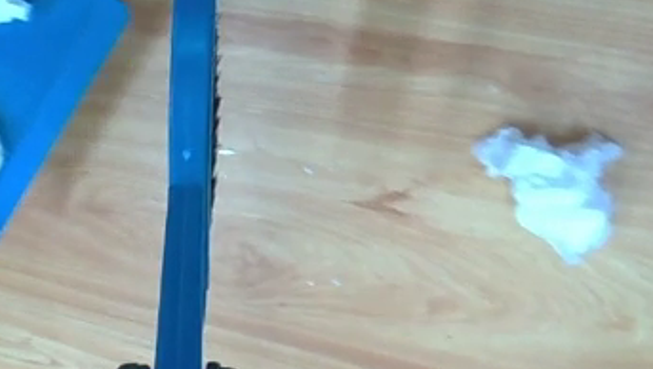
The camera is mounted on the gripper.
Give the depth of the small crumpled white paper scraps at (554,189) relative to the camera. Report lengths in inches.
12.9 inches or so.
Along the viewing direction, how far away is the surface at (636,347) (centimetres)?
36.8 centimetres or so.
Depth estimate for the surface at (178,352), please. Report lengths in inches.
Roughly 4.9 inches from the viewpoint.
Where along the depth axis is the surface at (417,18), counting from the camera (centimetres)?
The camera is 34.9 centimetres from the surface at (417,18).
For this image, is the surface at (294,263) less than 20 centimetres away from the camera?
no
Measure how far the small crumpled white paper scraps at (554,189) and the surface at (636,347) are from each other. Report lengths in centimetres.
Somewhere around 9.0 centimetres.
